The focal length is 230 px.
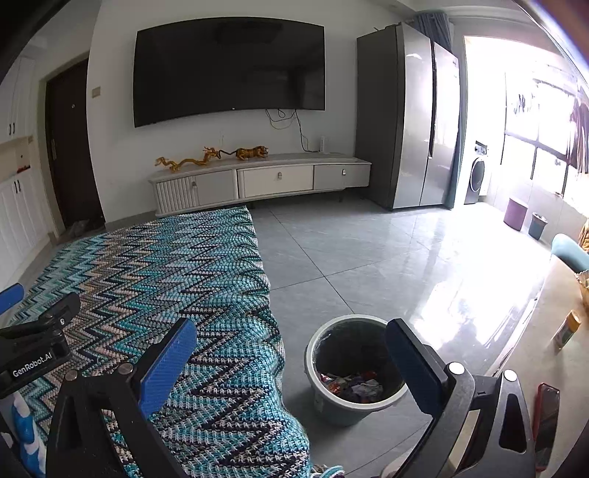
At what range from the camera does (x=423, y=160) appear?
5.354ft

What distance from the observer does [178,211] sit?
1.468 m

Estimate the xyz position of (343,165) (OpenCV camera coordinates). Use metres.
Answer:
(0.439, -0.760, 1.769)

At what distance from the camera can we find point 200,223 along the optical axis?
0.482 metres

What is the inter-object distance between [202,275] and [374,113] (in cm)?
202.2

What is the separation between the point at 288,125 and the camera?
67.03 inches

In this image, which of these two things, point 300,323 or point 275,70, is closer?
point 300,323

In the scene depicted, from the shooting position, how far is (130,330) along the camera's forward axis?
232 millimetres

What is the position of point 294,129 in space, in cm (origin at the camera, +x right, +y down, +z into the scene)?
(2.8, -109.1, 173.7)

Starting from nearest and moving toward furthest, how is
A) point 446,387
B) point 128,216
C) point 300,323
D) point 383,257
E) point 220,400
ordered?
point 446,387 → point 220,400 → point 300,323 → point 383,257 → point 128,216

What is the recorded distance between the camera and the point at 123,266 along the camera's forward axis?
1.138 ft

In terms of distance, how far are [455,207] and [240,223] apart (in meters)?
2.568

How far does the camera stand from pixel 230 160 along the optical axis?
61.71 inches

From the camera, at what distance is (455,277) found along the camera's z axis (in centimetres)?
107.1

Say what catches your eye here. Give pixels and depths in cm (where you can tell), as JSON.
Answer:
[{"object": "phone", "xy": [547, 419]}, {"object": "grey trash bin", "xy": [352, 403], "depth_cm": 34.3}, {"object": "TV console", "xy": [265, 180], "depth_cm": 160.9}, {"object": "wall TV", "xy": [228, 66], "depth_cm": 120.6}, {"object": "zigzag-patterned blanket", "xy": [158, 279], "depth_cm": 31.9}, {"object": "fridge", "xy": [416, 118], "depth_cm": 137.6}]

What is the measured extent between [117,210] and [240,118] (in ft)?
4.227

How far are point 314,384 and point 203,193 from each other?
145.2cm

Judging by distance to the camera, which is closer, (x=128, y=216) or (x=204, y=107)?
(x=204, y=107)
